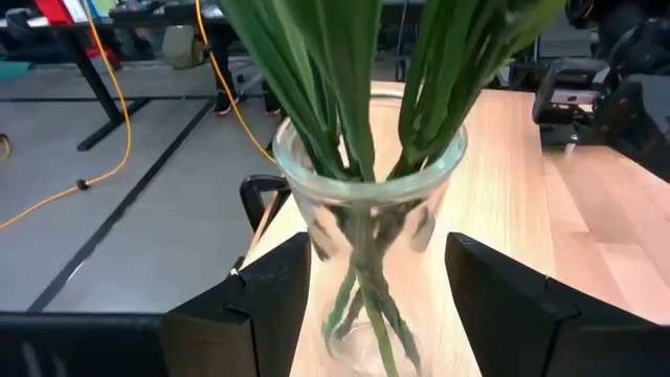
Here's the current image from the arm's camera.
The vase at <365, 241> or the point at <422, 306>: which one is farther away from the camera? point at <422, 306>
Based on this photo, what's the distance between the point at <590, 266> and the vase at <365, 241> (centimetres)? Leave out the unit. 39.1
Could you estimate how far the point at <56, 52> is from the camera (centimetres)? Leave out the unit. 301.6
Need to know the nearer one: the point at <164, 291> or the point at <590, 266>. point at <590, 266>
